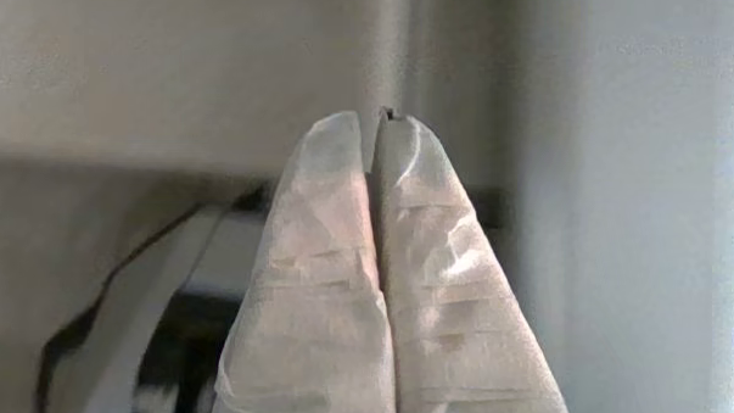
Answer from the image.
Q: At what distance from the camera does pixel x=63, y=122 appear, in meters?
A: 0.378
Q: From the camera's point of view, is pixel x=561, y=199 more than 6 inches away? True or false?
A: true
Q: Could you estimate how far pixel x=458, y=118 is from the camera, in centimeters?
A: 39.8
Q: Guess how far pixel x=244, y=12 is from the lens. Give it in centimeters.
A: 38.6
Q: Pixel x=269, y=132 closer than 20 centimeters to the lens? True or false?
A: false
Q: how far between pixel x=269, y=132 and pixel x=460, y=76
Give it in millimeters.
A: 100
